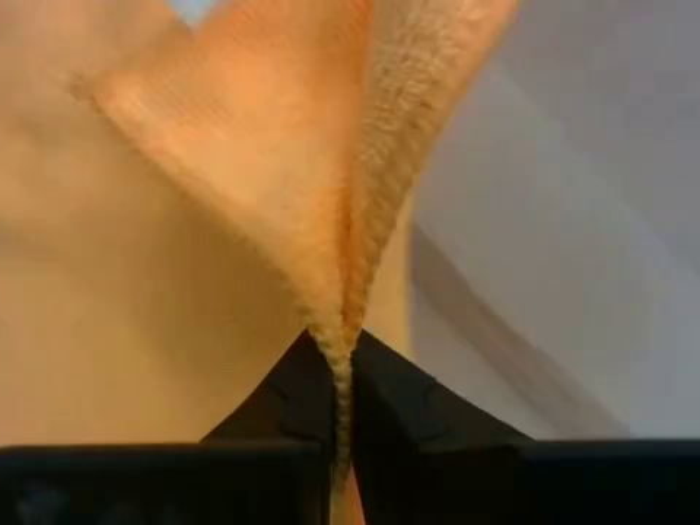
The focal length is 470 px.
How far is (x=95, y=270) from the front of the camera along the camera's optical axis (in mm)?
159

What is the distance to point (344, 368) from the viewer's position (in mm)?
88

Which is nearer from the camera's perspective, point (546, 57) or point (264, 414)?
point (264, 414)

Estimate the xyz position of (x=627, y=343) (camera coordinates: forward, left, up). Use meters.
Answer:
(0.142, -0.079, -0.023)

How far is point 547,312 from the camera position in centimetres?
14.4

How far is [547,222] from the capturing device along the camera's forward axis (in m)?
0.14

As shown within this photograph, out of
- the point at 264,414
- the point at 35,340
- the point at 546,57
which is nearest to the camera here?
the point at 264,414

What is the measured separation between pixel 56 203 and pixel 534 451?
17.0 centimetres

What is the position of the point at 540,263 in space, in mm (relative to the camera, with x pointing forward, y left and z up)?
(143, -55, 0)

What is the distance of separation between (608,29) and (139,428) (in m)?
0.19

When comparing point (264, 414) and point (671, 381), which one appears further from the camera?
point (671, 381)

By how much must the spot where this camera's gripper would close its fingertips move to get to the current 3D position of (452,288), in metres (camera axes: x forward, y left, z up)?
(0.037, -0.031, 0.011)

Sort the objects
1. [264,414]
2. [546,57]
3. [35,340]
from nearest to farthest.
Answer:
[264,414] < [546,57] < [35,340]

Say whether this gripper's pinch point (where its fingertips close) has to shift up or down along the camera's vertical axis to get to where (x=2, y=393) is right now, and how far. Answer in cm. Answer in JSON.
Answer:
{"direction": "down", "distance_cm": 3.1}

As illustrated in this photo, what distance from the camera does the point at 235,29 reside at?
14.1cm

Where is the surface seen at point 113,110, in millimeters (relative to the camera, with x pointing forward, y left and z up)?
(146, 77, 49)

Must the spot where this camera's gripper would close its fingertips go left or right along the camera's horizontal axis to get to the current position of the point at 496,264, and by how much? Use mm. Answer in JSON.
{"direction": "right", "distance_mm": 43}

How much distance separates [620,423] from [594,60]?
103 mm

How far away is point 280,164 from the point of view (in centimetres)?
13.6

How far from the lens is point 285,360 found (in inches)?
3.21

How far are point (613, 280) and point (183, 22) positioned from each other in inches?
5.90

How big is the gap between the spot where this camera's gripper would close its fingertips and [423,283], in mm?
46

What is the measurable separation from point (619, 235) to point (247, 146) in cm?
10.9

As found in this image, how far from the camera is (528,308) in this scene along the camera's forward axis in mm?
145

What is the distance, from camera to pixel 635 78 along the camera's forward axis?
0.13 meters

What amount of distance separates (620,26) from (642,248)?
0.06 m
